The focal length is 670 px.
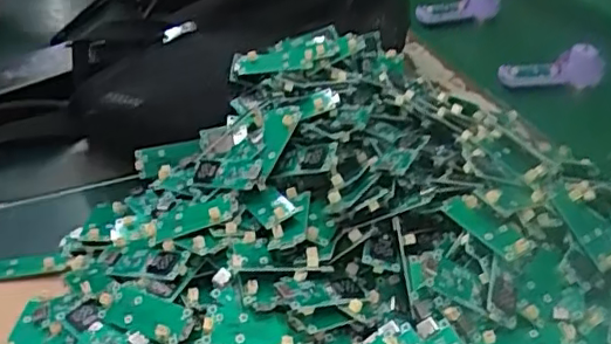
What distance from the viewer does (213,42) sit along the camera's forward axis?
1.631 feet

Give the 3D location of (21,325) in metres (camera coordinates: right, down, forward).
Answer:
(-0.146, 0.079, 0.349)

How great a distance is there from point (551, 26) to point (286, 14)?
336 mm

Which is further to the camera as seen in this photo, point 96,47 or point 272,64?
point 96,47

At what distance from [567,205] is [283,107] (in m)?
0.168

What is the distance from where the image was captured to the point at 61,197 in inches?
17.52

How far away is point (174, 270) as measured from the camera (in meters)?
0.342

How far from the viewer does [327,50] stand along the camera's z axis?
44.5cm

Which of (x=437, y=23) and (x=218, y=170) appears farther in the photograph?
(x=437, y=23)

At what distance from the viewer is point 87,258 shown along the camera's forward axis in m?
0.388

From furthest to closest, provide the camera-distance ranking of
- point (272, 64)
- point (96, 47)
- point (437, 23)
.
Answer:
point (437, 23) > point (96, 47) > point (272, 64)

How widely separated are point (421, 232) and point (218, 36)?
227mm

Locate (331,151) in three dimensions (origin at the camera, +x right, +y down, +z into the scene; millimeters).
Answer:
(14, -11, 370)

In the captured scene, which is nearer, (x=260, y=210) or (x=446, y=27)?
(x=260, y=210)

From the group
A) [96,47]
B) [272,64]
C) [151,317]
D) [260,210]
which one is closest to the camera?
[151,317]

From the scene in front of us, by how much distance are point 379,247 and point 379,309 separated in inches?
1.20

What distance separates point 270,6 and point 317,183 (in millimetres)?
207

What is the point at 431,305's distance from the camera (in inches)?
12.71

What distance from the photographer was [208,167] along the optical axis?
387mm

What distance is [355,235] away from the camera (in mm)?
345

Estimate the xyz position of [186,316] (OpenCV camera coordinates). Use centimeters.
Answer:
(-5.7, 6.9, 32.3)

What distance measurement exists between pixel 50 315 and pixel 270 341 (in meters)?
0.120

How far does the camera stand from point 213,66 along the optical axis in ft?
1.642
